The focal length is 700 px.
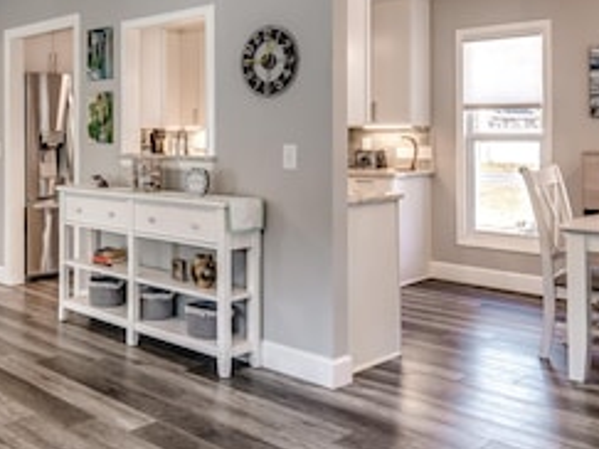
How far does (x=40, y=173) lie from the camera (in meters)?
5.80

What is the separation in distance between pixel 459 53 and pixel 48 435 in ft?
16.1

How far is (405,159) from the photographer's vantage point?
680cm

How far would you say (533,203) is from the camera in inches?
180

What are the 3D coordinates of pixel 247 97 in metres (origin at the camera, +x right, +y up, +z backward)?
(-0.31, 0.74, -4.04)

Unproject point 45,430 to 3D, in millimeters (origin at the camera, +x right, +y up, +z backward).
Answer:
(-1130, -911, -3076)

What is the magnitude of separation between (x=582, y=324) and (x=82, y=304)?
9.59 ft

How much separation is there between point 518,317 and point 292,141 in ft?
8.25

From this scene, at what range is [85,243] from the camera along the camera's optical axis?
16.3ft

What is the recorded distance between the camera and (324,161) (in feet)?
12.4

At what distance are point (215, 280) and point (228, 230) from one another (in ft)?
1.31

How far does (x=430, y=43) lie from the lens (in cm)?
664

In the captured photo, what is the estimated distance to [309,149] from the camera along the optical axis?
382cm

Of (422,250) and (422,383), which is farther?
(422,250)

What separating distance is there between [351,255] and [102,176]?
1.94 m

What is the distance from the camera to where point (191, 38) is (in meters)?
5.14

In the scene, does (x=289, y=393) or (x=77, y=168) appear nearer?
(x=289, y=393)

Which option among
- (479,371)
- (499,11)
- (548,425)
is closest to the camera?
(548,425)

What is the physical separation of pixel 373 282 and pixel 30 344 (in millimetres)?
2078

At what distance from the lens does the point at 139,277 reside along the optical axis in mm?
4356

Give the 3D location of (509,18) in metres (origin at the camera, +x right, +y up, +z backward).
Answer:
(1.68, 1.75, -6.24)

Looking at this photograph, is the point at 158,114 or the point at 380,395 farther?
the point at 158,114

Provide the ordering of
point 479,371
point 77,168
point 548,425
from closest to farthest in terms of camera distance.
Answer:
point 548,425, point 479,371, point 77,168
